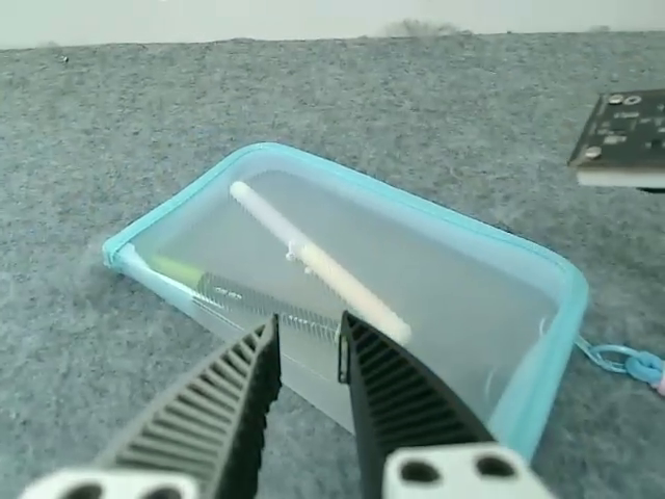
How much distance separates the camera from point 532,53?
0.317 meters

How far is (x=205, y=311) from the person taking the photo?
0.218 m

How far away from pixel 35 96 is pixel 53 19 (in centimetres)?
6.6

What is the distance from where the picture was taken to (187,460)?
0.077m

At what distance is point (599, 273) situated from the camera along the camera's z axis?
22.1 cm

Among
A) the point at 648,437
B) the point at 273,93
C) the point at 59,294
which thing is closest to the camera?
the point at 648,437

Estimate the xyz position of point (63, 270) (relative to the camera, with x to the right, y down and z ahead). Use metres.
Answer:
(-0.134, 0.010, 0.237)

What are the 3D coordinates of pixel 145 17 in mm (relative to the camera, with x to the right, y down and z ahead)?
(-132, -168, 338)

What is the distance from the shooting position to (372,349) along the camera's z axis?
0.116 meters

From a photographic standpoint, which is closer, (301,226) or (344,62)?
(301,226)

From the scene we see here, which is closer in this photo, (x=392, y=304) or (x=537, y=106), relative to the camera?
(x=392, y=304)

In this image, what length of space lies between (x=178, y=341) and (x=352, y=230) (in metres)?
0.100

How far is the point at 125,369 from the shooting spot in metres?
0.206

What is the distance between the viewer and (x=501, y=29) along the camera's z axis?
334 millimetres

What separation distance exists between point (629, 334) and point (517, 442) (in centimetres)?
7.9

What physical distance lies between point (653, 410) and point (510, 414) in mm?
60

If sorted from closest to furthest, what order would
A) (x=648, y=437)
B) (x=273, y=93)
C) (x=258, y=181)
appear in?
(x=648, y=437)
(x=258, y=181)
(x=273, y=93)

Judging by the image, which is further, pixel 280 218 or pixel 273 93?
pixel 273 93

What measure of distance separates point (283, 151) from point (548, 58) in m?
0.191

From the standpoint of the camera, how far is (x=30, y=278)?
0.772ft

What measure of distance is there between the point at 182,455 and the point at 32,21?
1.256 ft

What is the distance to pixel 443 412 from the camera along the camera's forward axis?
0.091 metres

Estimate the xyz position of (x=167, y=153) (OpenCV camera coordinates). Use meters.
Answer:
(-0.097, -0.059, 0.281)
